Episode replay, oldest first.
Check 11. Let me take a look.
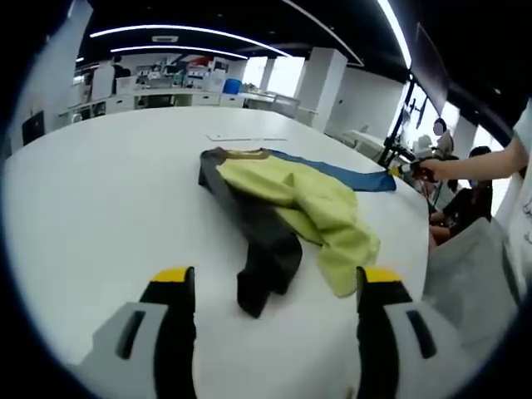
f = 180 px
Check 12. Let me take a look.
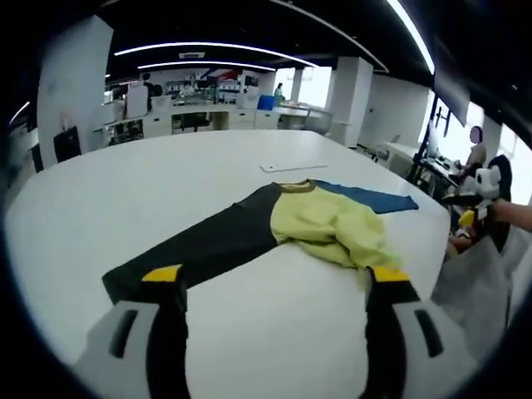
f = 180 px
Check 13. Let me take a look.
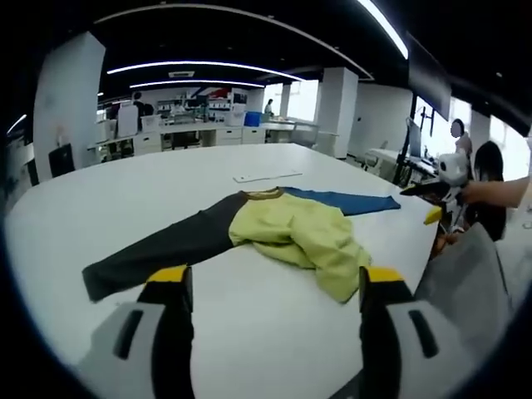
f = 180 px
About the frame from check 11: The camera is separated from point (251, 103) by 312.6 centimeters.
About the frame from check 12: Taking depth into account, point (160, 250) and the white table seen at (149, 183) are 27.1 centimeters apart.
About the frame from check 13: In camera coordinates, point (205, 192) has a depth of 49.9 centimeters.
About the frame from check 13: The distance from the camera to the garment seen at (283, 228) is 33.4 centimeters.
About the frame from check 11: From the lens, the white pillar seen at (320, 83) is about 380.7 centimeters away.
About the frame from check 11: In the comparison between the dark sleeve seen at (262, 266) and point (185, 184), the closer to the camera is the dark sleeve seen at (262, 266).
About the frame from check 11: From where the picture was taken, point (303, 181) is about 25.0 centimeters away.
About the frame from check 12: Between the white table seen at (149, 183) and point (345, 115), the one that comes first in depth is the white table seen at (149, 183).
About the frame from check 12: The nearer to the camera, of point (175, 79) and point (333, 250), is point (333, 250).
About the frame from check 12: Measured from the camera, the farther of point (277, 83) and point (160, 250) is point (277, 83).
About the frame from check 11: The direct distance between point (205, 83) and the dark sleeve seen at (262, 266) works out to 275.6 centimeters.
